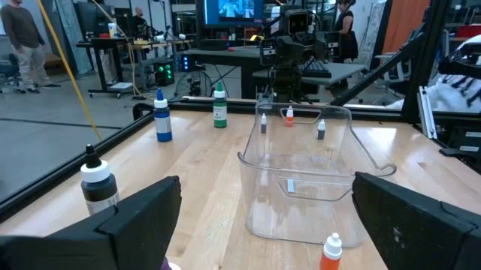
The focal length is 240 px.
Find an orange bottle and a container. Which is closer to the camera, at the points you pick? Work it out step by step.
Orange bottle: pixel (333, 250), depth ≈ 23.4 cm
Container: pixel (303, 182), depth ≈ 25.8 cm
Depths: 23.4 < 25.8
Answer: orange bottle
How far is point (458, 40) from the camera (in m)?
3.52
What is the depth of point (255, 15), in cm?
143.7
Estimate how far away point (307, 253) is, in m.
0.27
